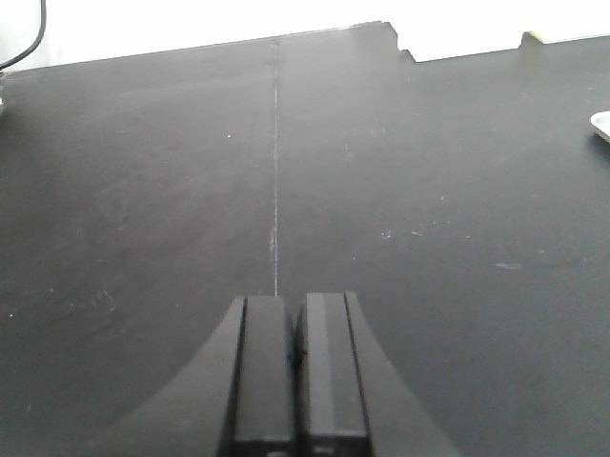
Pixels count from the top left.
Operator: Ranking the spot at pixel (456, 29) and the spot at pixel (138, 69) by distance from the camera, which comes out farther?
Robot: spot at pixel (138, 69)
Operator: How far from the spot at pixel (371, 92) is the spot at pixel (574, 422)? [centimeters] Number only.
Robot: 40.1
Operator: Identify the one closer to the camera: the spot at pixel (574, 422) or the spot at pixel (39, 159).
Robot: spot at pixel (574, 422)
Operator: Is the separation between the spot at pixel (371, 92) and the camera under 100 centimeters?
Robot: yes
